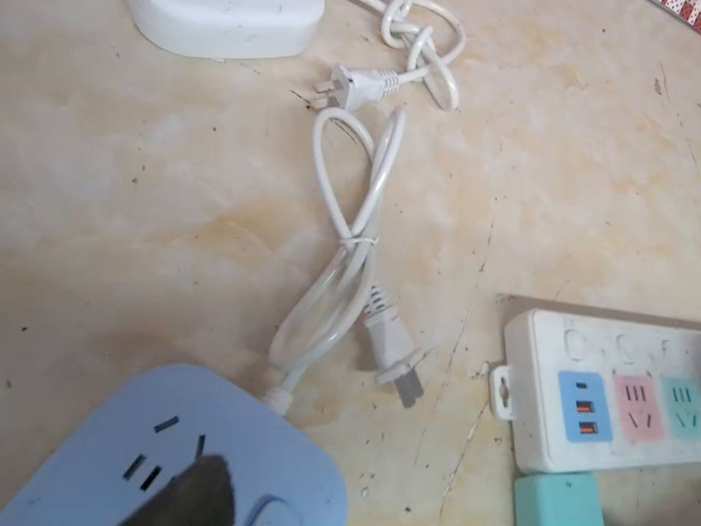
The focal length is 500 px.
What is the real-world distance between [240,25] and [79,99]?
8.1cm

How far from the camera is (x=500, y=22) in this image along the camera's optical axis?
0.407m

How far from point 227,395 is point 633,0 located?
1.964 ft

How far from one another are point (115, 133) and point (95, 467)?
141mm

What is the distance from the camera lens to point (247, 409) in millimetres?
214

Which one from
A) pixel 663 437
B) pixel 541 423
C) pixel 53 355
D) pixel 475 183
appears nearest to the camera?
pixel 53 355

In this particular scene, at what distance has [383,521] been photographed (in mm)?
245

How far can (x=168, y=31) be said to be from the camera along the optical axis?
10.81 inches

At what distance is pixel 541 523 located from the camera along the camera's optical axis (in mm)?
242

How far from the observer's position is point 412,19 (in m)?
0.366

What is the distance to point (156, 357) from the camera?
24.0cm

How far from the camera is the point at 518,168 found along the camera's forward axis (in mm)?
352

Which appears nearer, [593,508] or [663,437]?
[593,508]

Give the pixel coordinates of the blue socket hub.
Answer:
(120,502)

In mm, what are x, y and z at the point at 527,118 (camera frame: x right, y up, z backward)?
(141, 108, -375)

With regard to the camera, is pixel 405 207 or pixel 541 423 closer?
pixel 541 423

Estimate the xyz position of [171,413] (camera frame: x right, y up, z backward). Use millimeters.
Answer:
(-59, -48, -205)

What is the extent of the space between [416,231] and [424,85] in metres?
0.110
